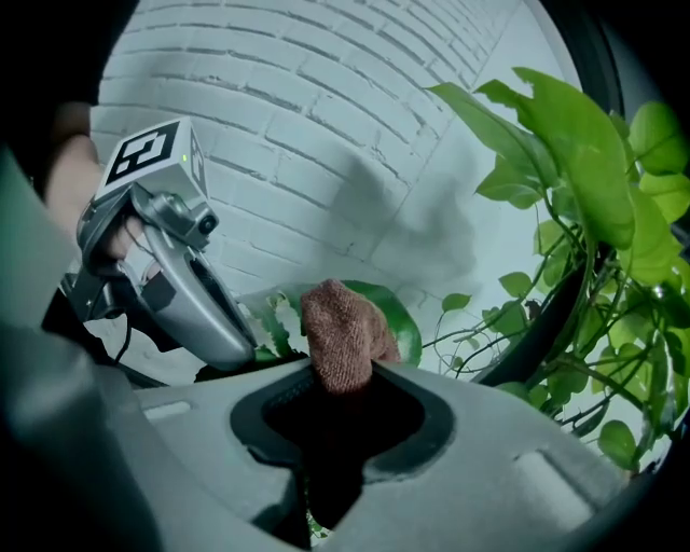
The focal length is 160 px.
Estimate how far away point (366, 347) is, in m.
0.09
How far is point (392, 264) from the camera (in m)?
0.39
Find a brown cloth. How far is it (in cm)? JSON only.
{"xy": [342, 325], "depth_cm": 9.0}
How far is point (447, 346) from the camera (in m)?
0.67
